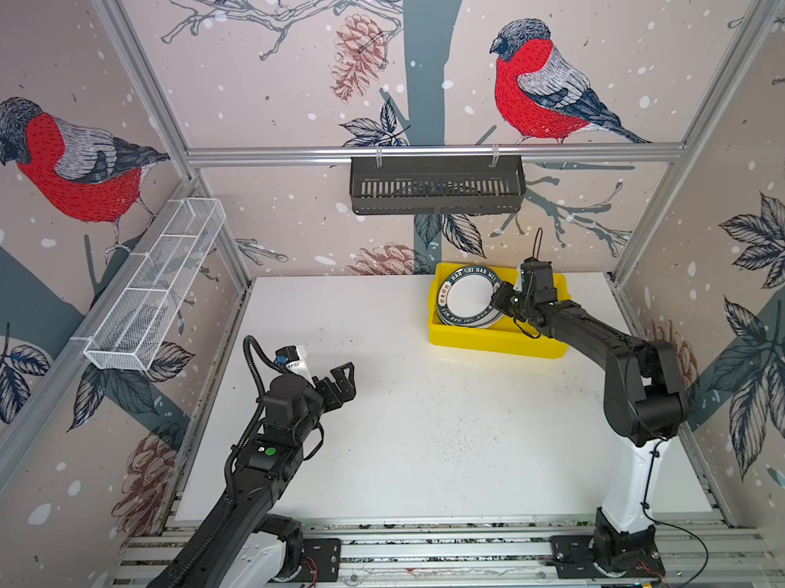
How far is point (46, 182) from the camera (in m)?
0.63
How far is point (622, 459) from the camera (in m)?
0.60
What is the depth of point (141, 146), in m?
0.84
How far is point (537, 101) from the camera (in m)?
0.91
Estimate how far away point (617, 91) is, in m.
0.88
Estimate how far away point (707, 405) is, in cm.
91.1
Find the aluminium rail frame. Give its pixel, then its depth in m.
(468, 553), 0.761 m
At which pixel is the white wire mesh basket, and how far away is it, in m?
(136, 325), 0.733 m
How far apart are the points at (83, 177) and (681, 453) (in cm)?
133.7
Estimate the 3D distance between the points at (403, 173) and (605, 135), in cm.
50.0
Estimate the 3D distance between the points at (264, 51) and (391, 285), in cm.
69.5
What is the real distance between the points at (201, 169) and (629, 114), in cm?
105.8
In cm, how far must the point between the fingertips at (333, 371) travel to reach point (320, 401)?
11.8
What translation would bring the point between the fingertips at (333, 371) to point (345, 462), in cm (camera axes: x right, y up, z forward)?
1.7, -21.1, 5.0
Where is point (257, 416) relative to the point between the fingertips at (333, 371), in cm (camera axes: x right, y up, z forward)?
-7.8, -3.9, -21.2
